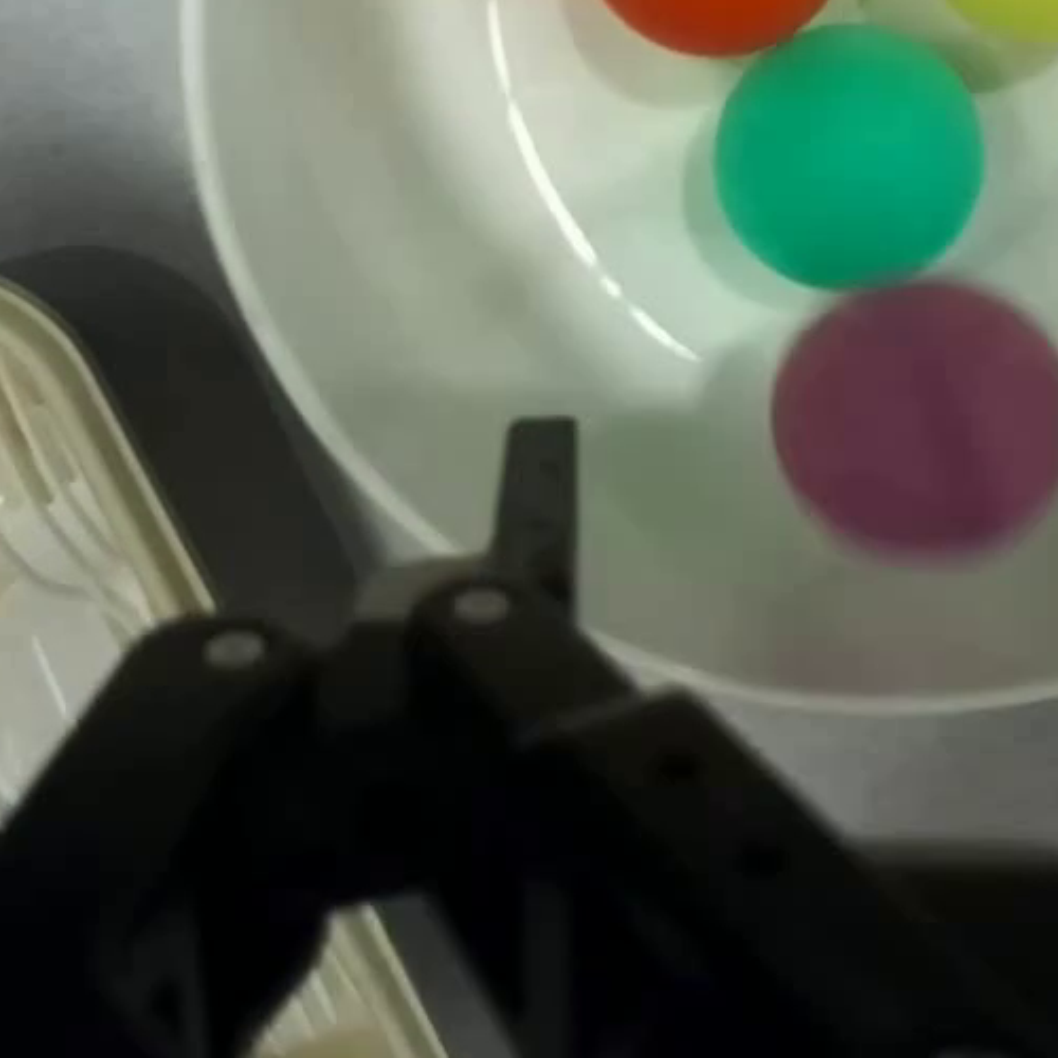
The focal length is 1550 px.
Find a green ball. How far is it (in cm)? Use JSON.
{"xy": [851, 144], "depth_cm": 22.1}
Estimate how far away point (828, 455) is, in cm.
23.4
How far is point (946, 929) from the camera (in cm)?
8.8
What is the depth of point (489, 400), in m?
0.231
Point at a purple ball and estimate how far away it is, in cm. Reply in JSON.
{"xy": [925, 420], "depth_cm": 22.9}
